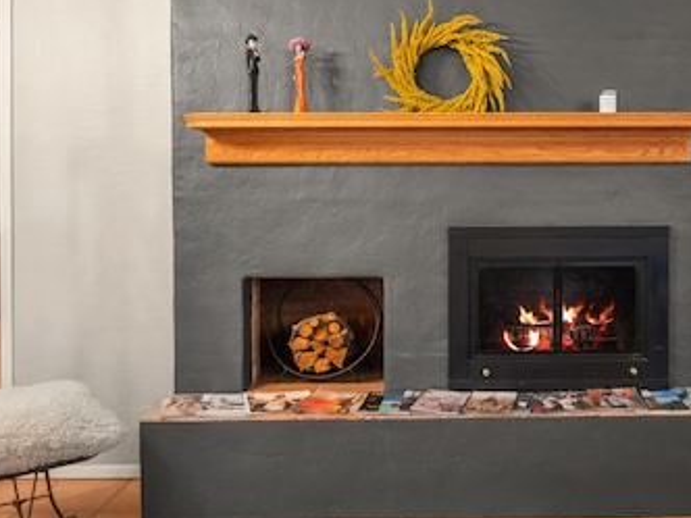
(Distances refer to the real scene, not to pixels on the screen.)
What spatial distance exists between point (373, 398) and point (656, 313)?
1.20 m

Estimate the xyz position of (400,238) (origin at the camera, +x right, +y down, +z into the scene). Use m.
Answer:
(0.23, -0.09, 3.55)

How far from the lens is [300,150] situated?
353cm

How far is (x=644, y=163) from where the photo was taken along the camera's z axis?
3409mm

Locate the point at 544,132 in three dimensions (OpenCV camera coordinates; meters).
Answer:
(0.78, -0.50, 3.35)

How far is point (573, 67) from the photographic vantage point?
11.3 feet

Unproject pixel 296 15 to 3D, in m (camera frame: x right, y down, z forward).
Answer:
(-0.20, -0.99, 3.55)

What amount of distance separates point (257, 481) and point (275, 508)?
12 centimetres

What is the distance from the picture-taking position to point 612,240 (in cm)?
345

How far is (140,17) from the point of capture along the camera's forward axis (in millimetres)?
3723

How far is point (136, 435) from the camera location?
3.94 metres

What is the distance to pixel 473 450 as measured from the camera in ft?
10.7

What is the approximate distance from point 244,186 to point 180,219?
0.97ft

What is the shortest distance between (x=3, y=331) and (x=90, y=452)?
1014mm

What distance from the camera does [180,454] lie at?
11.0 ft

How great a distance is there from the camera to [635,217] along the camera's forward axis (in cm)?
345

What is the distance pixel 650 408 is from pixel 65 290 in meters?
2.44

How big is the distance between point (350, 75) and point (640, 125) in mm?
1180
